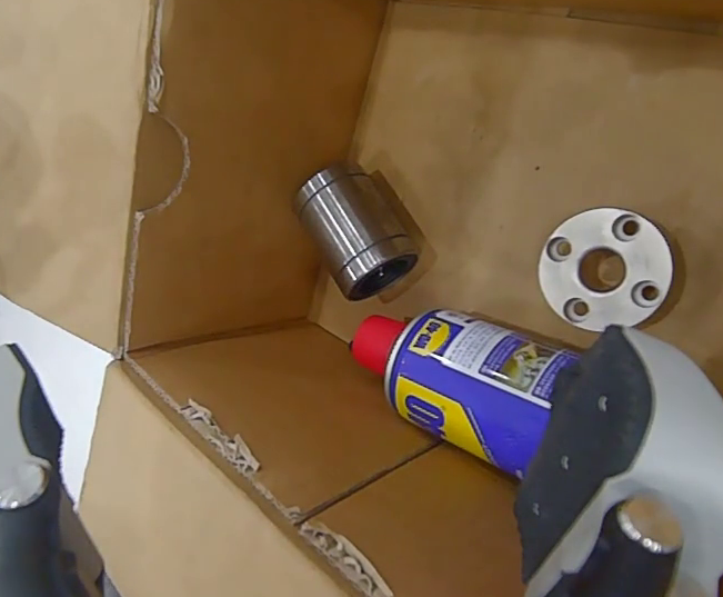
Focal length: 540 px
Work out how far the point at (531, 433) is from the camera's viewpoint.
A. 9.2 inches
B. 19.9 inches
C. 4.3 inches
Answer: A
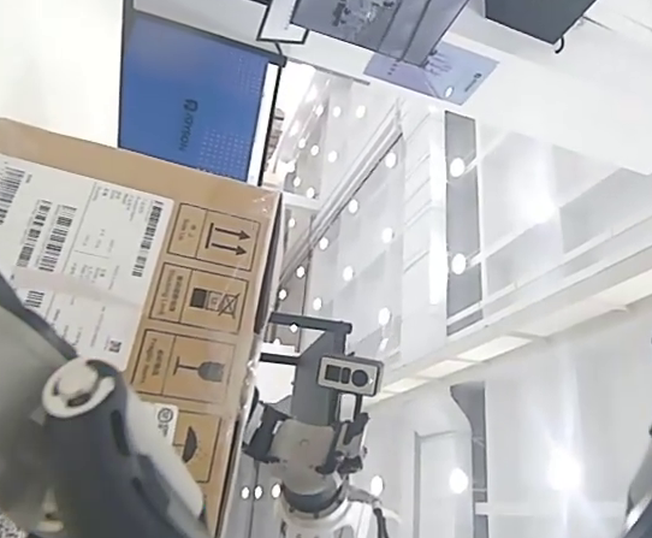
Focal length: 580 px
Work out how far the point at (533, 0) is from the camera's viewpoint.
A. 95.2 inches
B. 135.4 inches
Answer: B
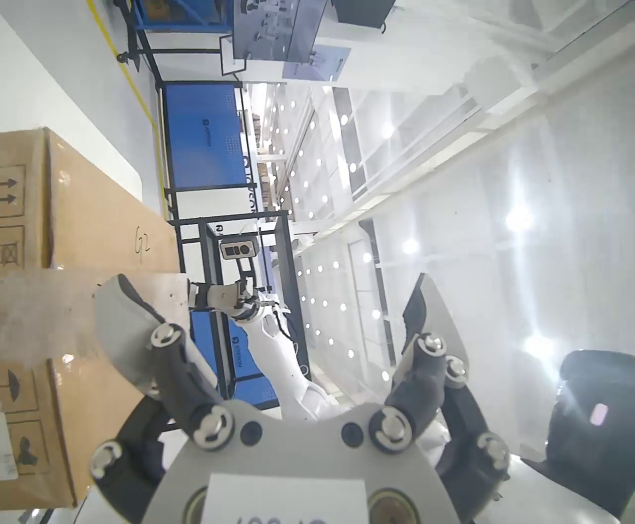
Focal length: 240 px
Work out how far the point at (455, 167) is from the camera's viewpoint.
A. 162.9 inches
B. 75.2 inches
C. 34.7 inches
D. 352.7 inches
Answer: A
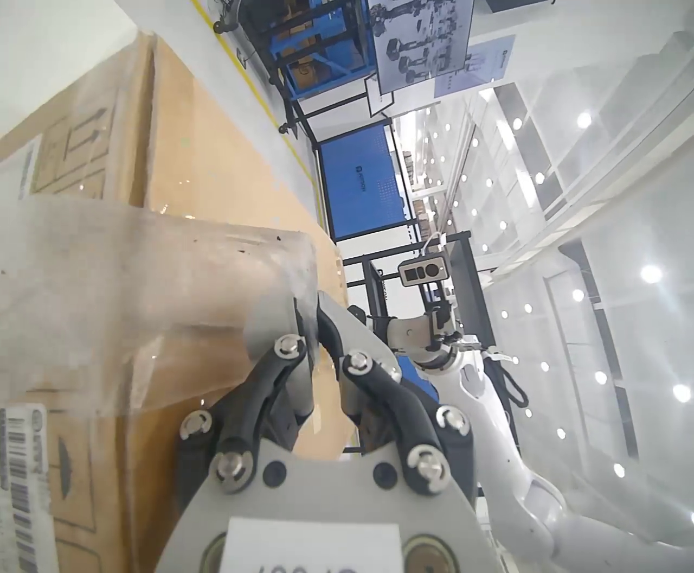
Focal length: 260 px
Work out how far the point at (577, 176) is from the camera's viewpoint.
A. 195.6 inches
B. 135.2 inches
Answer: B
